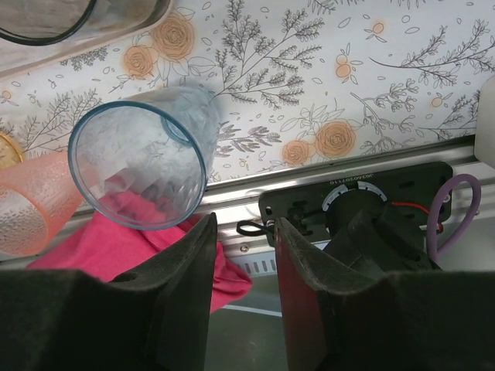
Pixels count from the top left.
**Give the lateral move that would center the gripper on the pink cloth at (105, 247). Answer in millimeters.**
Left 151 millimeters

**In the approach direction, what's the distance between the fingertips and the pink cloth at (105, 247)? Answer in millimeters.**
73 millimeters

